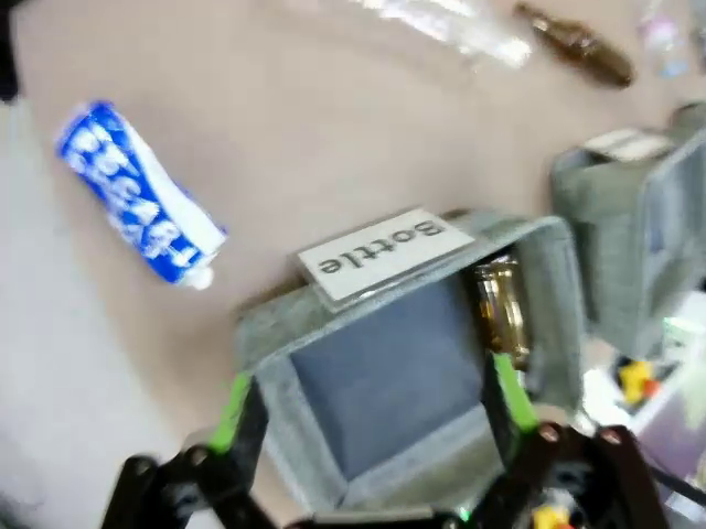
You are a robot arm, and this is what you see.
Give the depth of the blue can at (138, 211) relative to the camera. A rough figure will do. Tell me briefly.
Approximately 22 cm.
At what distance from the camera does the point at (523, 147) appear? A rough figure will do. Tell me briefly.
37 cm.
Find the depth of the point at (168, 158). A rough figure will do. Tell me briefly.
Roughly 26 cm.
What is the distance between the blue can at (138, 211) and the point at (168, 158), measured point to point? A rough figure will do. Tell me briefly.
Around 6 cm.
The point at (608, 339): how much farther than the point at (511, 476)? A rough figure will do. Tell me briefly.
Just about 31 cm.
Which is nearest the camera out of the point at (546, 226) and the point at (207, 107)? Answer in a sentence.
The point at (207, 107) is closer.
